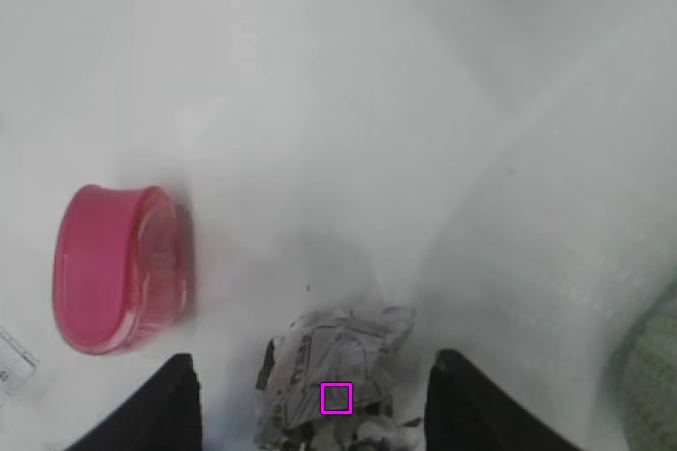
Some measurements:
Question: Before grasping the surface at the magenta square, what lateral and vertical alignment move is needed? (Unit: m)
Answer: right: 0.006 m, then down: 0.006 m

